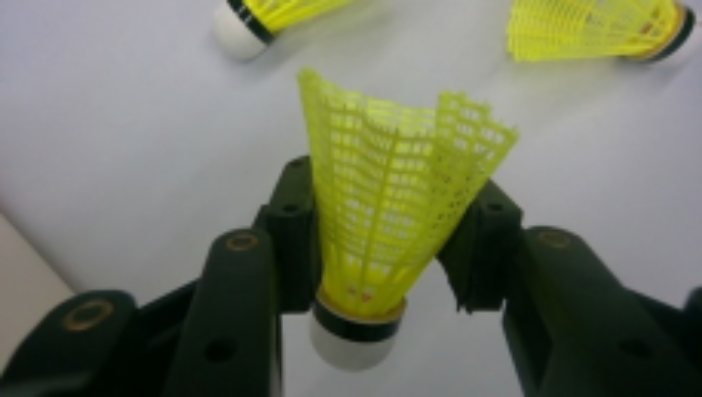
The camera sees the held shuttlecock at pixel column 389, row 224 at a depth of 3.2 inches.
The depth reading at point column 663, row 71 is 7.3 inches.
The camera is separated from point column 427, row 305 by 7.1 inches.
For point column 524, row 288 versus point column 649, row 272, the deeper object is point column 649, row 272.
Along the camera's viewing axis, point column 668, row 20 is 6.1 inches out.
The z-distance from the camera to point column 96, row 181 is 7.1 inches.
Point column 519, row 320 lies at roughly 3.0 inches from the camera.
